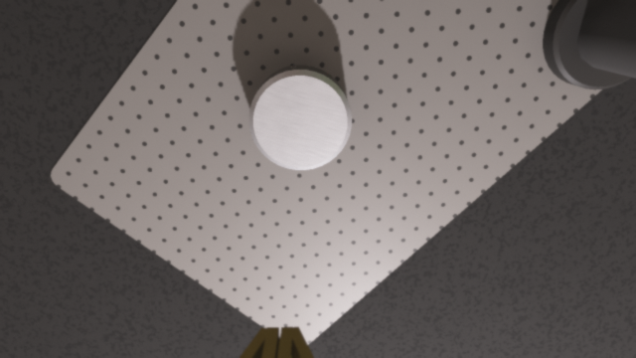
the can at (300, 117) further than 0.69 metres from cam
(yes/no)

No.

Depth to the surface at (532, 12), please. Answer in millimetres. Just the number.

357

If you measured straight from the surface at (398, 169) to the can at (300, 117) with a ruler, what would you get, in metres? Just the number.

0.114

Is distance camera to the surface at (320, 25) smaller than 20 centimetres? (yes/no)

No.

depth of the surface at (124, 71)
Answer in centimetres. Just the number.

36.9

